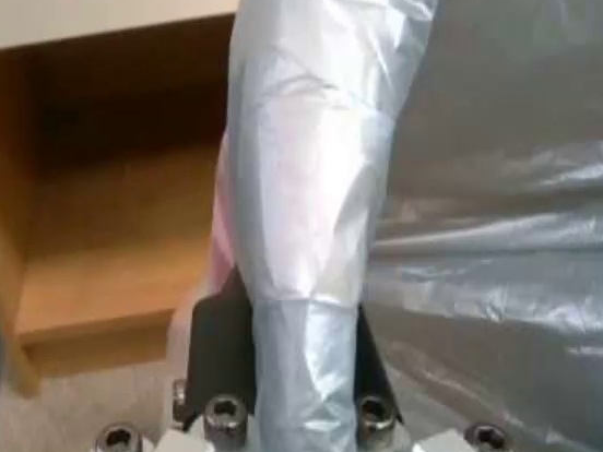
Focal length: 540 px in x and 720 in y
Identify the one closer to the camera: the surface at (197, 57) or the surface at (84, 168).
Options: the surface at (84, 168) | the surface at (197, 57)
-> the surface at (84, 168)
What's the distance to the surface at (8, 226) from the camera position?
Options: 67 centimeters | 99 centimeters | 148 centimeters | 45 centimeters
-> 45 centimeters
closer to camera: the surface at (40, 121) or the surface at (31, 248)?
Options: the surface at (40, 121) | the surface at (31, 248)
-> the surface at (31, 248)
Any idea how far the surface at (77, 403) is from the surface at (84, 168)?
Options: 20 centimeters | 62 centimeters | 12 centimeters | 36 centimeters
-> 20 centimeters
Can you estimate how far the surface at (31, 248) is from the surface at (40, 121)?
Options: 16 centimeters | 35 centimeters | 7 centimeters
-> 16 centimeters
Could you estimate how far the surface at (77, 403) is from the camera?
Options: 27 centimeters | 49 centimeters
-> 49 centimeters
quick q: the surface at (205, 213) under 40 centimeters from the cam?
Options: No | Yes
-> No
